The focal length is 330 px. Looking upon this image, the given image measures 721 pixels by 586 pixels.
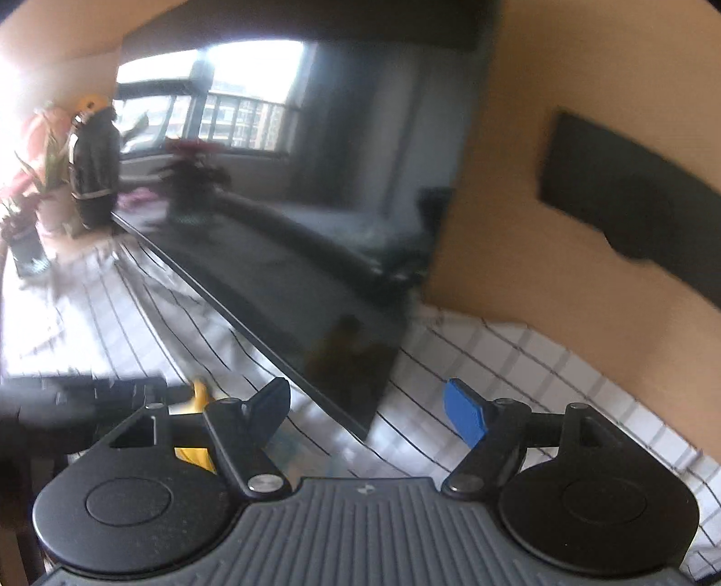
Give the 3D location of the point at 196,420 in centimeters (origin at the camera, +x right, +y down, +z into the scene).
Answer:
(-4.4, 3.4, 7.8)

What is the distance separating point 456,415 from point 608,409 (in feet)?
0.912

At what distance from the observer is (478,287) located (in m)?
0.334

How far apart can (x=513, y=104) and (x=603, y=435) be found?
278 mm

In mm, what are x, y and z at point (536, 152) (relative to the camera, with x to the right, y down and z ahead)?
(151, -122, 246)

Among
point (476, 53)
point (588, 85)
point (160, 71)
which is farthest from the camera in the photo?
point (160, 71)

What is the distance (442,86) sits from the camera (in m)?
0.170

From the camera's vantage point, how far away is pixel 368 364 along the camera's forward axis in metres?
0.267

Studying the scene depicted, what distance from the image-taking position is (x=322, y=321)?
0.287 meters

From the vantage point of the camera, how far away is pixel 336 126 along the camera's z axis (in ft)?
0.720

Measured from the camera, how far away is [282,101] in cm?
24.2

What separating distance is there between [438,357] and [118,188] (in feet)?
2.393

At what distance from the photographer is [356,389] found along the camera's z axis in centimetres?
28.5

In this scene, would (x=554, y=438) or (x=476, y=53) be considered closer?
(x=554, y=438)

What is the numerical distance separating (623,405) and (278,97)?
43.2 cm

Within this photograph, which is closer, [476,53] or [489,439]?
[489,439]

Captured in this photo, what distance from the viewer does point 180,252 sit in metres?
0.443

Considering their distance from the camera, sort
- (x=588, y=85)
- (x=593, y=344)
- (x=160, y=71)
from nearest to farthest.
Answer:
1. (x=588, y=85)
2. (x=593, y=344)
3. (x=160, y=71)

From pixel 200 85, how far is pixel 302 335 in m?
0.309

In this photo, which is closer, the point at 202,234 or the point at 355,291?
the point at 355,291

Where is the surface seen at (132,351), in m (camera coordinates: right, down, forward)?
(-0.318, 0.079, 0.388)

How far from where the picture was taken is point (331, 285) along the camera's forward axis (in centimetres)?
26.8

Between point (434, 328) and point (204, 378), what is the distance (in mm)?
285
